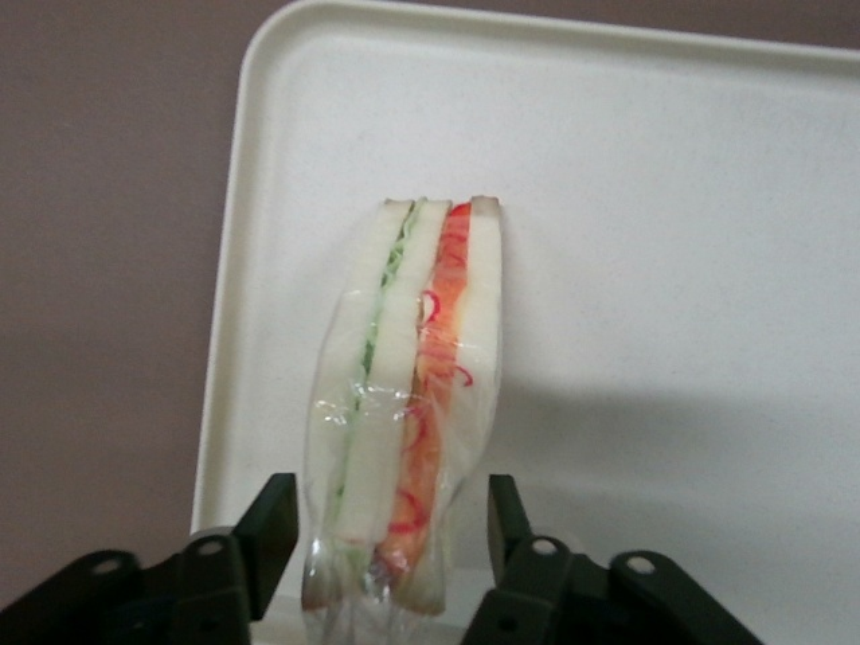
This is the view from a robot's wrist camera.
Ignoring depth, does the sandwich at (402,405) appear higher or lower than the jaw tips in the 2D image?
higher

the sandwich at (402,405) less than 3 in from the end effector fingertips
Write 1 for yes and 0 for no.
1

